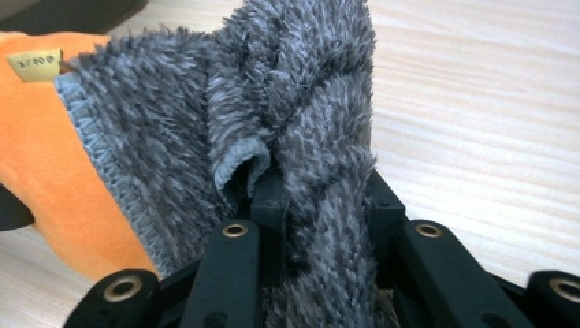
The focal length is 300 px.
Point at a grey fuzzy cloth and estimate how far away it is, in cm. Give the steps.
Pixel: (196, 105)
Edges: (100, 176), (373, 160)
Apparent span = √((373 − 100)² + (176 − 160)²) = 273 px
True span ≈ 8.0 cm
Distance from the camera = focal length × true span / apparent span = 300 × 8.0 / 273 = 8.8 cm
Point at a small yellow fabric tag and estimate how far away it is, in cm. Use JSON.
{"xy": [34, 64], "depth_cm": 9.8}
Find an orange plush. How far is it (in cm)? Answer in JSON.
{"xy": [49, 175], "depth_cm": 11.2}
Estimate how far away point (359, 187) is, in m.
0.079
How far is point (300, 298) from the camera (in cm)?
7.4
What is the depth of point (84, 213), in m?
0.096
